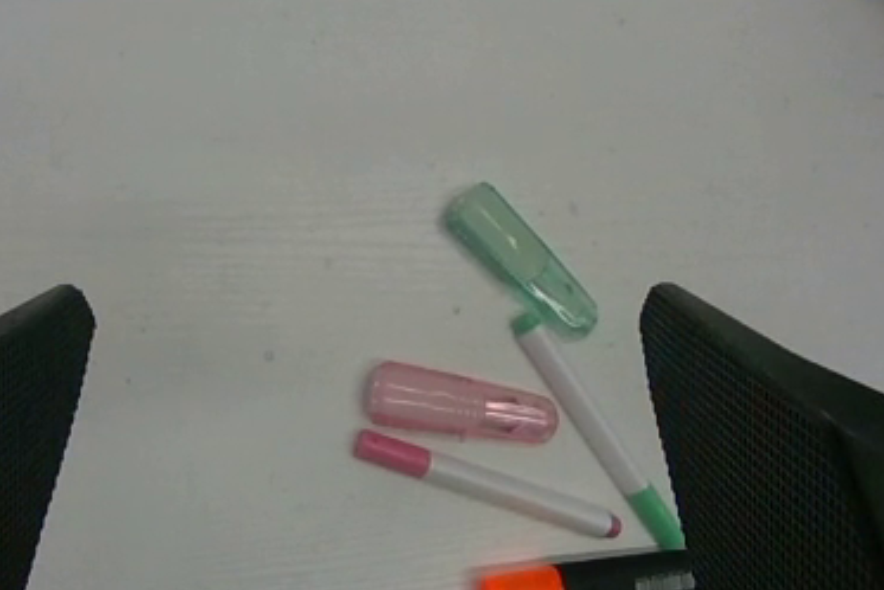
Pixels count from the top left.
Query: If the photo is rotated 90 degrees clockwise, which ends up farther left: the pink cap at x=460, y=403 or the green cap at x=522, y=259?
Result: The pink cap.
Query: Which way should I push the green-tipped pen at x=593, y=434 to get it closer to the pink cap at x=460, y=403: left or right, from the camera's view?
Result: Left.
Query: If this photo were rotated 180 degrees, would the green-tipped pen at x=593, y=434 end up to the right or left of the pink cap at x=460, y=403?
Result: Left.
